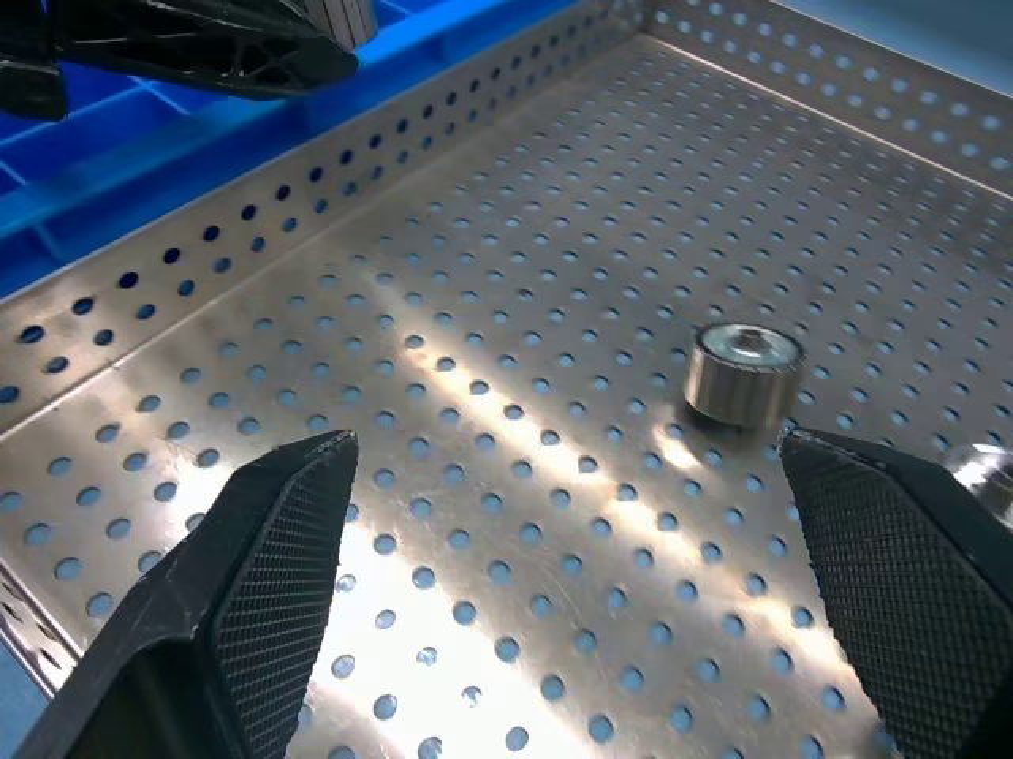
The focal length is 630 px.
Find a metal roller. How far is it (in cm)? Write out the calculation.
Pixel: (744, 364)
Endpoints: (691, 362), (796, 387)
Size in the image = √((796 - 691)² + (387 - 362)²) = 108 px
Actual size ≈ 3.5 cm
Depth = focal length × actual size / size in the image = 630 × 3.5 / 108 = 20.4 cm
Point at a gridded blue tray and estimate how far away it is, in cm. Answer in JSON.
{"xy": [146, 166], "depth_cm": 19.9}
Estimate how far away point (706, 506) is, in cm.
21.2
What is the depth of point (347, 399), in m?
0.229
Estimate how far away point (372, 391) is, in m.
0.231
